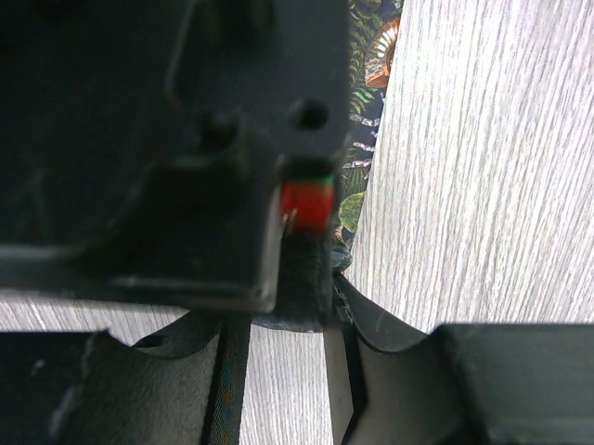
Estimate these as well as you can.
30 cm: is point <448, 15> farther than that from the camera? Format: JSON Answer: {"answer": false}
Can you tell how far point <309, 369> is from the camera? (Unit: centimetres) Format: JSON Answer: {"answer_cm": 18.7}
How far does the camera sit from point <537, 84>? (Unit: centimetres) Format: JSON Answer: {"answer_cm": 12.4}
